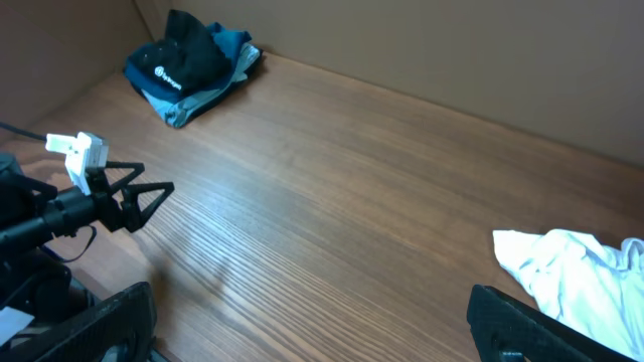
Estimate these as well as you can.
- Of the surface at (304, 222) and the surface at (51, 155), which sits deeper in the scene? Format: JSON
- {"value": "surface at (51, 155)"}
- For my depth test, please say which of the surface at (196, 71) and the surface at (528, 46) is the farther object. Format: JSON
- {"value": "surface at (196, 71)"}
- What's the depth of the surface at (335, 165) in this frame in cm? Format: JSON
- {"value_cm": 69.6}
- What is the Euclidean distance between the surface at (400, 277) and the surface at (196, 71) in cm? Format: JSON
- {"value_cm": 63.7}
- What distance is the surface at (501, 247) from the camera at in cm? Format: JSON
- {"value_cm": 55.5}
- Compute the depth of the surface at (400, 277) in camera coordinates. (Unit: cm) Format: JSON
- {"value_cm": 54.4}
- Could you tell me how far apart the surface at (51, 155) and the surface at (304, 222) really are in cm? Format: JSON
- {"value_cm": 63.9}
